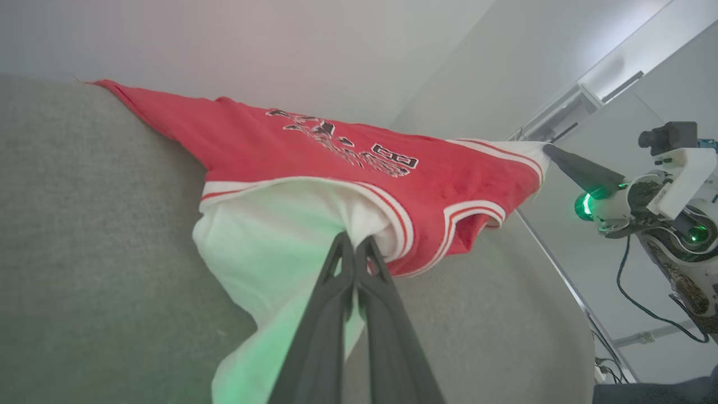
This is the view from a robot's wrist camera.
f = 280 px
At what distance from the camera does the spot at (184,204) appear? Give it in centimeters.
18.1 centimeters
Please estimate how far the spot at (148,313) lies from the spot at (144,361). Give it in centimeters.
2.2 centimeters
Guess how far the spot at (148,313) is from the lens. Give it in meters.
0.133 meters
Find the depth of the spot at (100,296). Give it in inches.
5.0 inches
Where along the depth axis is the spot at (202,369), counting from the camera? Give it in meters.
0.132 meters
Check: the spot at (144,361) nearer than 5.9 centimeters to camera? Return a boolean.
false
